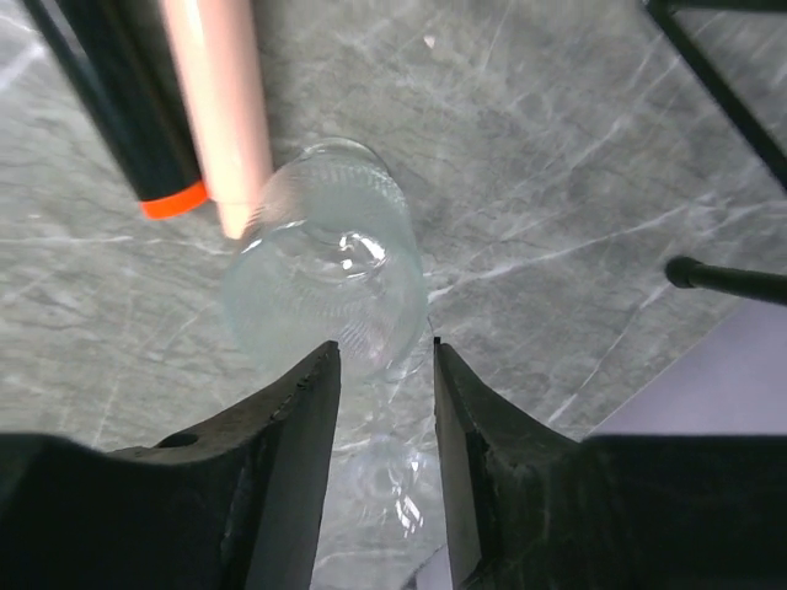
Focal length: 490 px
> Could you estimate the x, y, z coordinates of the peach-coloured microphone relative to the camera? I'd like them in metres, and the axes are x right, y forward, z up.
[-0.073, 0.182, 0.099]
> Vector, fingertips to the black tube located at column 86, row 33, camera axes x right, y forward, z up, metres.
[-0.114, 0.032, 0.117]
